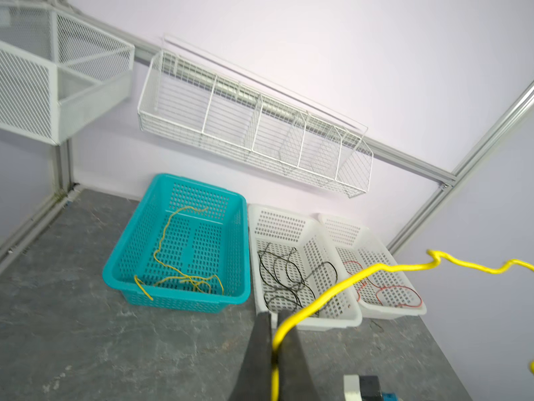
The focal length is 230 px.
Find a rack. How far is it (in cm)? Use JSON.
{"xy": [197, 107], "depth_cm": 58.2}
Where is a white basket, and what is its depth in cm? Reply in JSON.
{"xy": [359, 247], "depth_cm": 90.3}
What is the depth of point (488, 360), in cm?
64.6
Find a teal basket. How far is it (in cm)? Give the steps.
Position in the image: (206, 248)
Endpoints: (173, 309), (188, 179)
Size in pixels = √((188 - 173)² + (309 - 179)²) = 131 px
True size ≈ 33.5 cm
Distance from the camera = focal length × true size / size in pixels = 230 × 33.5 / 131 = 58.8 cm
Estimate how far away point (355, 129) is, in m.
0.670
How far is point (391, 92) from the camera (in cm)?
62.9
